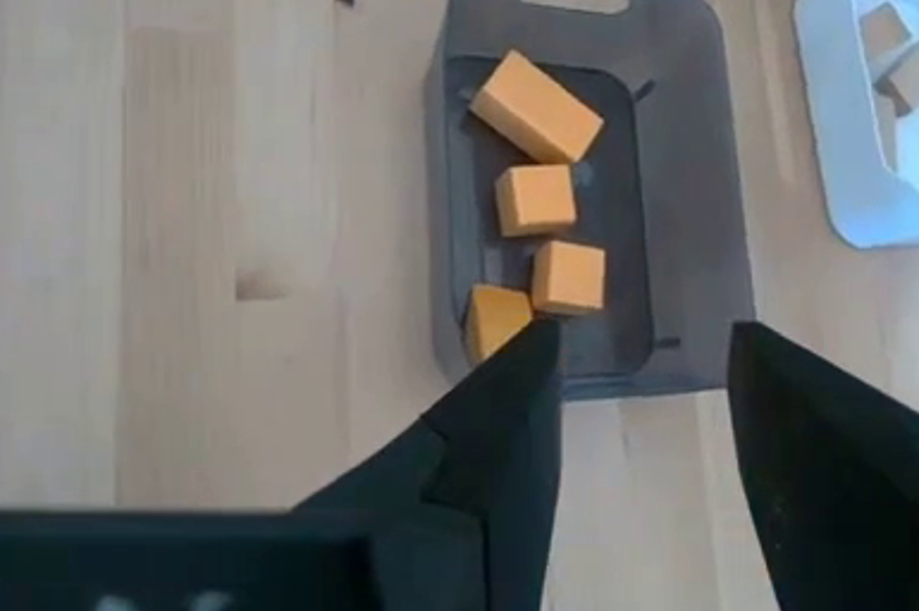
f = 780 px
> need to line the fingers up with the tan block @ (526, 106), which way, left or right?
left
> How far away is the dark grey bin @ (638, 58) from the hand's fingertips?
344 millimetres
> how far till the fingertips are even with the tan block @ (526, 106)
289 millimetres
